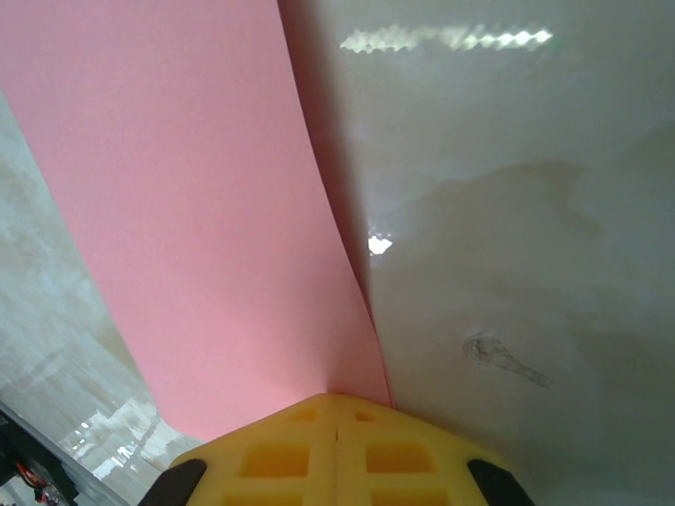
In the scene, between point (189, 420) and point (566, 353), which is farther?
point (189, 420)

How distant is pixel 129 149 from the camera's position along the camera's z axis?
0.09 m

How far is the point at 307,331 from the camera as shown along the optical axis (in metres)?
0.08

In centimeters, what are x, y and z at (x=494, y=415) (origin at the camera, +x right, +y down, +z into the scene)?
(2.6, 2.6, 6.8)

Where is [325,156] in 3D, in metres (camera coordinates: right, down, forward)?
(-0.002, -0.015, 0.063)

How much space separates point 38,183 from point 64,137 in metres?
0.03

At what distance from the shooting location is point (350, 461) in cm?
6.2

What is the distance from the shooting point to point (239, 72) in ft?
0.21

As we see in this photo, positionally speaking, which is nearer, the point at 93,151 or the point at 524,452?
the point at 524,452

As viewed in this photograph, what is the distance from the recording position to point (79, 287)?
0.14 meters

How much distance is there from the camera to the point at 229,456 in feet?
0.21

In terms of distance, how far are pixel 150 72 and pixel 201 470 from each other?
67 millimetres

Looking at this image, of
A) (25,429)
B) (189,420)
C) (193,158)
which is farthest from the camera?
(25,429)

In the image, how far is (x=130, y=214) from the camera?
98 millimetres

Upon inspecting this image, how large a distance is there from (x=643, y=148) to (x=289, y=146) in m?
0.05

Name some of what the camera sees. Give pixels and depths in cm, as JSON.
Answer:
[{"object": "paper", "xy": [179, 211], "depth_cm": 8.7}]

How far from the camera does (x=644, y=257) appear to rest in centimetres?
4.6
